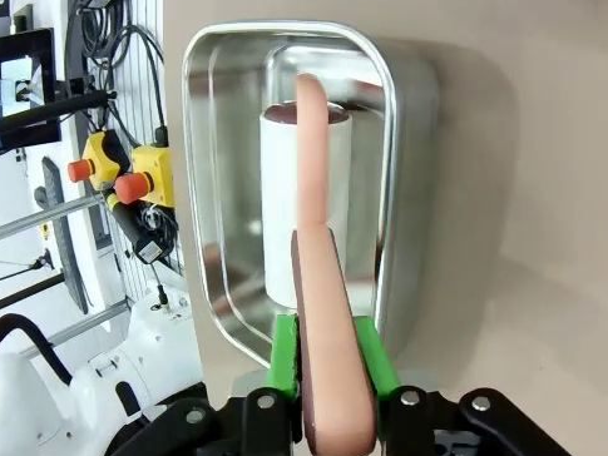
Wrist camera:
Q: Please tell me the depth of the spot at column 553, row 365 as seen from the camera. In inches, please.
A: About 7.5 in.
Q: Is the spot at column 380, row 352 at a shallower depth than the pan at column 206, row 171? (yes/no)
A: Yes.
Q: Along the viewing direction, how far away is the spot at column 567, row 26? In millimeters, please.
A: It's 141 mm away.
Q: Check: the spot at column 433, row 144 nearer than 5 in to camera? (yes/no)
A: No.
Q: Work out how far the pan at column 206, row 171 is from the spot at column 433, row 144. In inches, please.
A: 4.9 in
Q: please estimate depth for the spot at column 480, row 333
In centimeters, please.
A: Depth: 21.5 cm.
